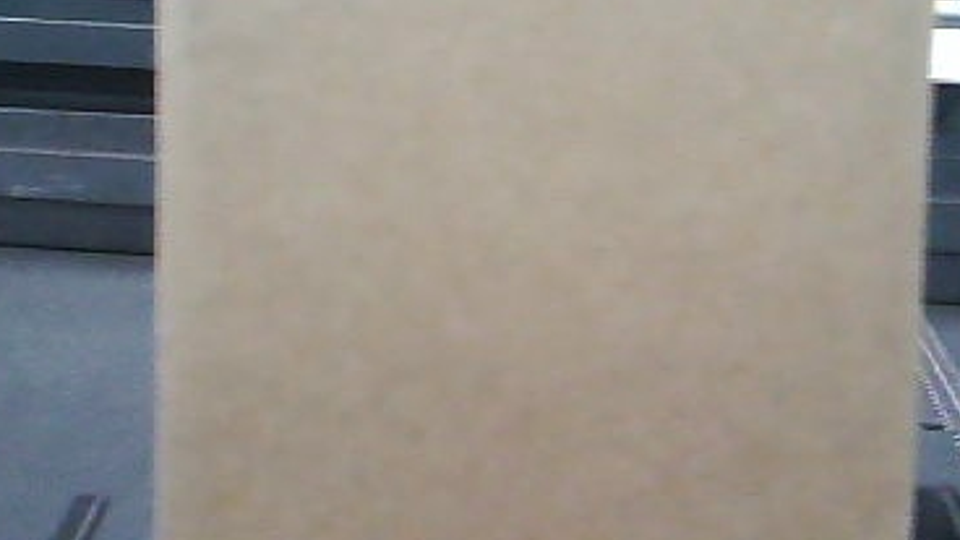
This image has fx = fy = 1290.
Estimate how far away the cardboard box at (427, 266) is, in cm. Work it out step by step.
Real size ≈ 5.1 cm
Opposite edges: (157, 266), (919, 266)
Size in pixels = 919 - 157 = 762 px
Depth = focal length · real size / size in pixels = 1290 · 5.1 / 762 = 8.6 cm
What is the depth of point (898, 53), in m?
0.085
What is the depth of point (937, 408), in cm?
78.6
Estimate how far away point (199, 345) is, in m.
0.086
